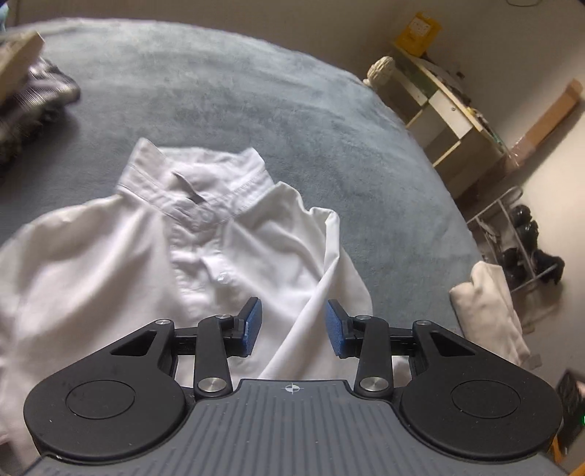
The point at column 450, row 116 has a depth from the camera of 103.8 cm.
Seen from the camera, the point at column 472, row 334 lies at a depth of 37.1 cm.
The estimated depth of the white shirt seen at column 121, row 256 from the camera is 20.9 cm.
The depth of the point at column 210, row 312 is 23.1 cm.
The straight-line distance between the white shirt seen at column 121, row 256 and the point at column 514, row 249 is 150.9 cm.
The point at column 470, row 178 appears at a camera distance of 128.4 cm.
